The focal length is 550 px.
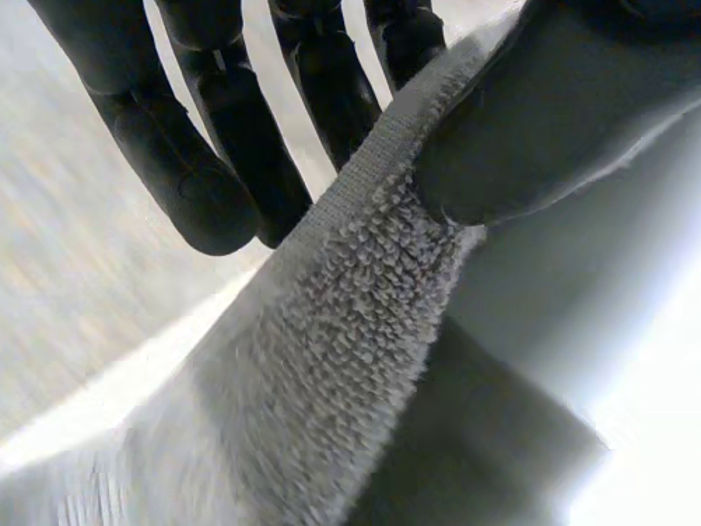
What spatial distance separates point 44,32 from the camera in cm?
55.6

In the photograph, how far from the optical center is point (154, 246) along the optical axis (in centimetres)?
63.0

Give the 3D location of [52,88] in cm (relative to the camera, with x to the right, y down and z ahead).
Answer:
(-30.4, -17.8, 56.7)

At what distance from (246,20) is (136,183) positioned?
22.3cm

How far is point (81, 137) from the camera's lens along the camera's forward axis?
58.4 cm

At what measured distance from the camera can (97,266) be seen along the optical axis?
61.1 cm

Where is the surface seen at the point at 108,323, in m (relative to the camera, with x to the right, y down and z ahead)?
(-0.270, 0.068, 0.626)

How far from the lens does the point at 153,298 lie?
63.9 cm

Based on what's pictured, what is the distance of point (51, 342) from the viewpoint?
607 millimetres

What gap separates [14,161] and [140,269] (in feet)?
0.538

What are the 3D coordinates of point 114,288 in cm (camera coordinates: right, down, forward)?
(-26.3, 2.9, 62.1)

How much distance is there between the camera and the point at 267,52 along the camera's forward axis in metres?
0.639

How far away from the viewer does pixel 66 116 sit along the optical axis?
0.576m

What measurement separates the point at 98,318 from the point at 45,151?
18.6cm

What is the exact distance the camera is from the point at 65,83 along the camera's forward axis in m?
0.570
